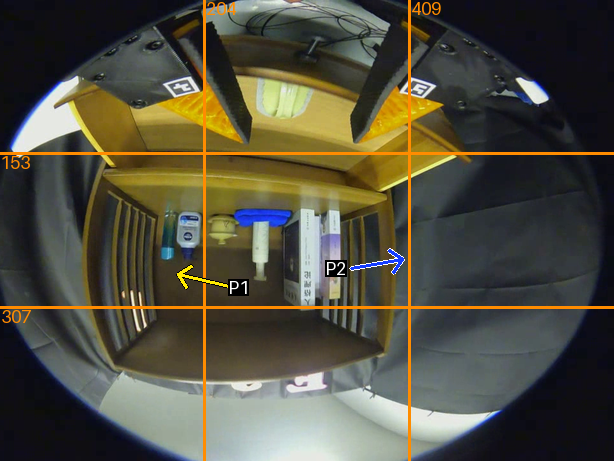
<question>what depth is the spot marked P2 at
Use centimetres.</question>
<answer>92.7 cm</answer>
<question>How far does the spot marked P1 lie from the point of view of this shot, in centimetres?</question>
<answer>52.1 cm</answer>
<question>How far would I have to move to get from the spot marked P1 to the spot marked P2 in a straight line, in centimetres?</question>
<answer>92.9 cm</answer>
